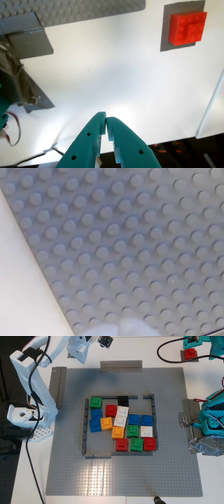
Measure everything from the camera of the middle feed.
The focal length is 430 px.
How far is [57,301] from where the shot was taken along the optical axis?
0.195 meters

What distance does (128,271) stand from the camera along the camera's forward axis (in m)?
0.190

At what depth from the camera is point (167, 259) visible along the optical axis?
7.35 inches

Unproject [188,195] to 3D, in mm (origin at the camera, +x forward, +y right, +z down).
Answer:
(175, 32, -23)

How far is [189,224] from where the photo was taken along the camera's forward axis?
0.180m

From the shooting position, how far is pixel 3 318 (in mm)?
199

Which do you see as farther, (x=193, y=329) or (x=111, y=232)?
(x=193, y=329)

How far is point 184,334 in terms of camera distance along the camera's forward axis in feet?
0.676

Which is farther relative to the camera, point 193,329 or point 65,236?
point 193,329

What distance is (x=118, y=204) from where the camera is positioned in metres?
0.175

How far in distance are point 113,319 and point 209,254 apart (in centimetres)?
5.4

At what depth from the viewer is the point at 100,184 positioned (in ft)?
0.565

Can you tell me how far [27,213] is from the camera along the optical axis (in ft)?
0.577

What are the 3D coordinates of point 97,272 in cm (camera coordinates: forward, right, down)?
(18.9, -0.7, 0.9)

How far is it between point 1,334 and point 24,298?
0.082ft

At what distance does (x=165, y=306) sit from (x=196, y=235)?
0.038 m

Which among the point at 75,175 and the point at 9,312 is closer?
the point at 75,175

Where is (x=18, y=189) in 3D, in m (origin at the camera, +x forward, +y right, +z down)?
(0.171, -0.038, -0.025)

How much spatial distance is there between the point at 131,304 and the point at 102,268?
0.90 inches

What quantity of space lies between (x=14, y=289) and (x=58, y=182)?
5.5 centimetres

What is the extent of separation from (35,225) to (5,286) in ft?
0.112
